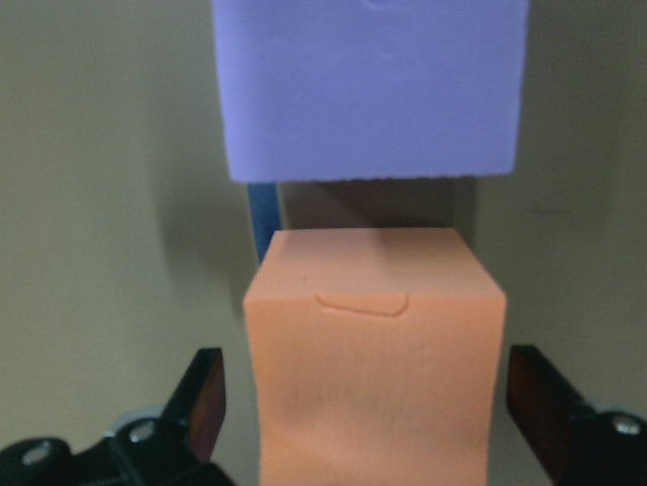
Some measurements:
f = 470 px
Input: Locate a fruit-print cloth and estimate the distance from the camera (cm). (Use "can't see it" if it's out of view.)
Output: can't see it
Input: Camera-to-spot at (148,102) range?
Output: 15.2 cm
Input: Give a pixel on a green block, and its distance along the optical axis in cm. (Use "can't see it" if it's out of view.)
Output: can't see it
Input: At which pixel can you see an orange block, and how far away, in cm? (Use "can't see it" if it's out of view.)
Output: (373,354), 11.1 cm
